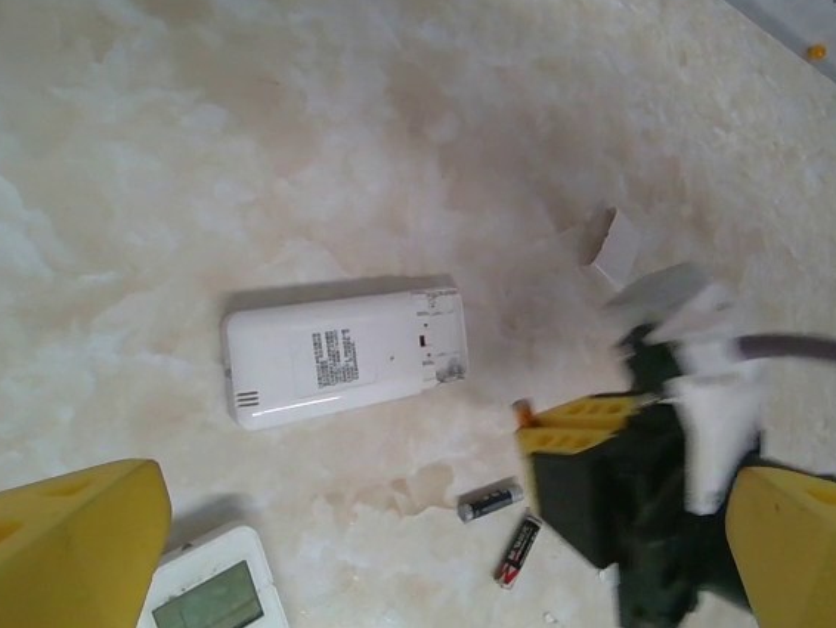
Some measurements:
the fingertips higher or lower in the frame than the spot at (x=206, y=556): Higher.
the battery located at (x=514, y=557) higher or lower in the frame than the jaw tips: Lower.
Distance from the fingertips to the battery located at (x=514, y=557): 27.9 cm.
